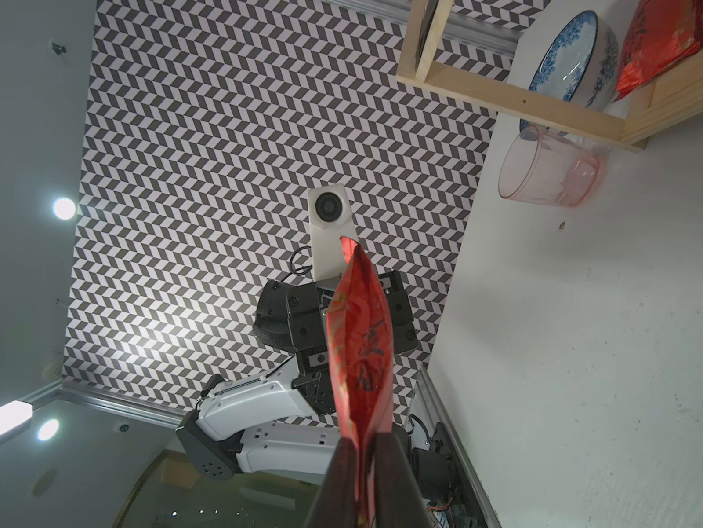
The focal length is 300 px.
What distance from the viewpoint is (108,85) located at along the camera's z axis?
0.662 m

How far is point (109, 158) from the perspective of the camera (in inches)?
26.75

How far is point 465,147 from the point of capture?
67.0cm

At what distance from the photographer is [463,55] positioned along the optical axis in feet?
2.144

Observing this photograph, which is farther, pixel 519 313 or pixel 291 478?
pixel 519 313

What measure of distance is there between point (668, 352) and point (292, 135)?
0.667m

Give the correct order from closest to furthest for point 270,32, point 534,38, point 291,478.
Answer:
point 291,478 < point 534,38 < point 270,32

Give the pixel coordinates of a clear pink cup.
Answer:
(548,174)

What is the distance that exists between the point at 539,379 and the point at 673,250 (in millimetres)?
153

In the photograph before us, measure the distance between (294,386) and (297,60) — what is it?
2.070ft

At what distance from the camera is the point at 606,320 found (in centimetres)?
24.9

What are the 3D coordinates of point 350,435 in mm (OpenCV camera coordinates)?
(0, 40, 73)

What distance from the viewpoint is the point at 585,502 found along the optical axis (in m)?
0.227

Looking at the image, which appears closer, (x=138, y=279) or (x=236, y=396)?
(x=236, y=396)

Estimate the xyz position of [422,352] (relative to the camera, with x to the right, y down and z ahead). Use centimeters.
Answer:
(16.6, 19.4, 68.8)

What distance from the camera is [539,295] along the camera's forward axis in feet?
1.093

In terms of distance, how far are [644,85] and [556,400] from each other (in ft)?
0.845

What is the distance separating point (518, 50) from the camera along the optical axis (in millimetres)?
604
